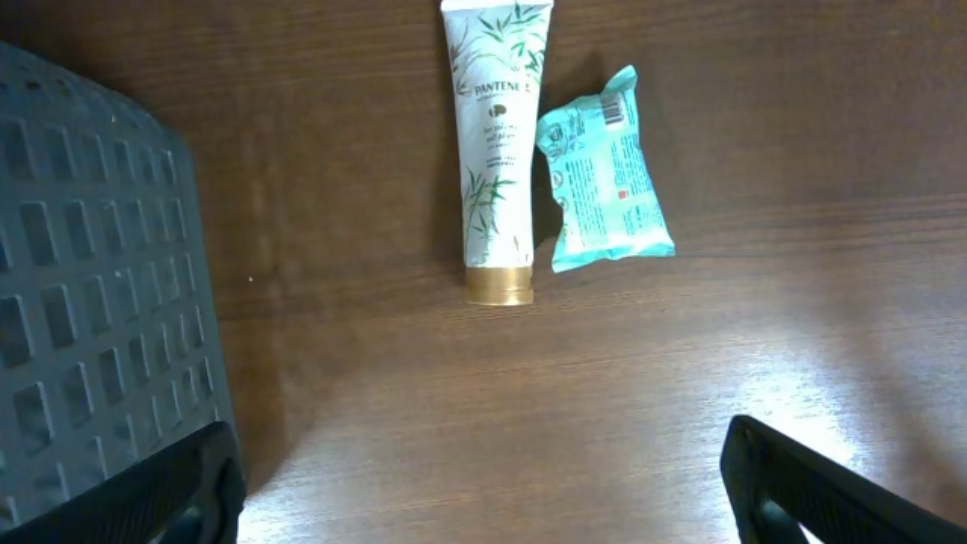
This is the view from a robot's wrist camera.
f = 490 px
Test item: indicate whether the grey slatted basket seen at (112, 363) is located left or right of the gripper. Answer: left
How much do the fingers need to go left or right to get in line with the teal wipes pack seen at (606, 197) (m)? Answer: right 0.082 m
What is the projected distance from the fingertips to the teal wipes pack seen at (606, 197) along the approach direction (m)? Answer: 0.251 m
